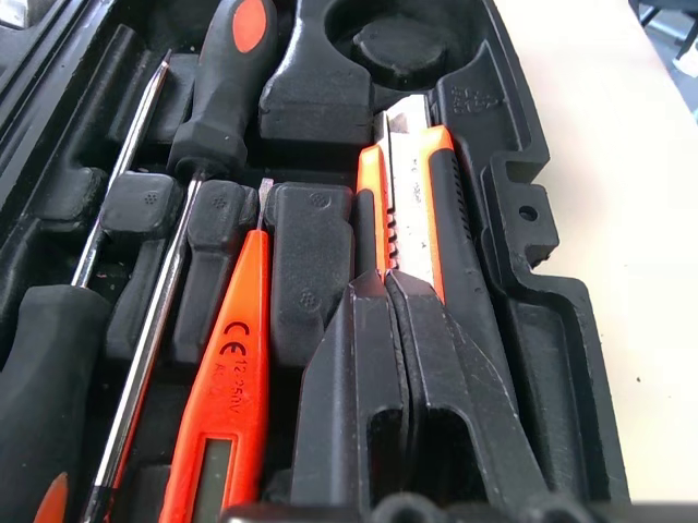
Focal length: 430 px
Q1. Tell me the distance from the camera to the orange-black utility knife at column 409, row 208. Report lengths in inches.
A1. Close to 4.7 inches.

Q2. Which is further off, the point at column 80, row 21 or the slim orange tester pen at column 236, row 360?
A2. My answer is the point at column 80, row 21.

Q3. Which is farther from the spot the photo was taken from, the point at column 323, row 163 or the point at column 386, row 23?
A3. That's the point at column 386, row 23.

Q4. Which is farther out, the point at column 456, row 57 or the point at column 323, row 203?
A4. That would be the point at column 456, row 57.

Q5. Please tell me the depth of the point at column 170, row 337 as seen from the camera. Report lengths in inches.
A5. I'd say 4.0 inches.

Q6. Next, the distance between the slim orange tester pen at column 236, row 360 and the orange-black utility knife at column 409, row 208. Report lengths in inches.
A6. Around 2.4 inches.

